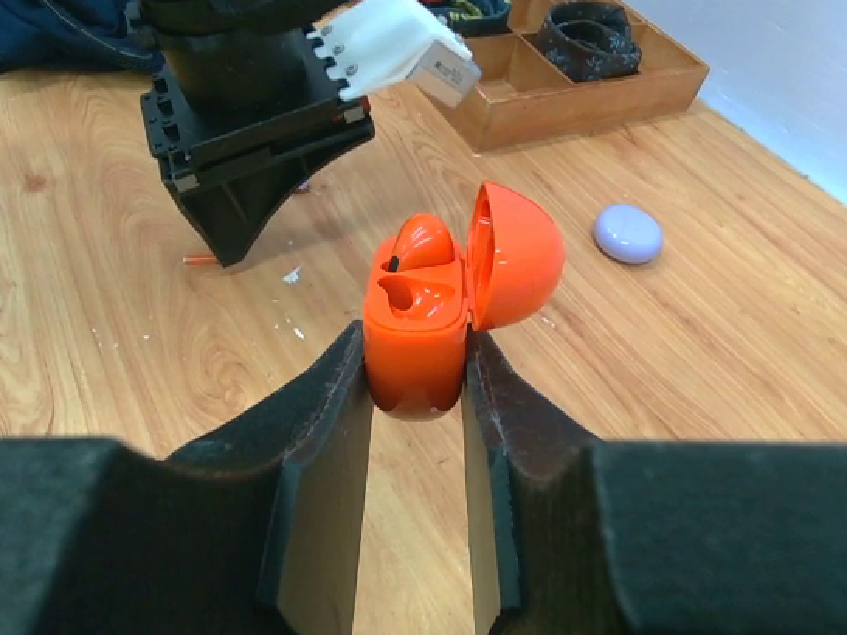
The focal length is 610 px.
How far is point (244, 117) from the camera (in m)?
0.26
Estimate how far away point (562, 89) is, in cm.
48.9
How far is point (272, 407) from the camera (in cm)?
9.3
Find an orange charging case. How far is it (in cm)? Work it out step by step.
Pixel: (441, 289)
Opposite edges: (367, 381), (528, 199)
Apparent span = √((528 − 367)² + (381 − 199)²) = 243 px
Physical span ≈ 4.9 cm
Depth = focal length × physical span ÷ apparent span = 610 × 4.9 ÷ 243 = 12.3 cm
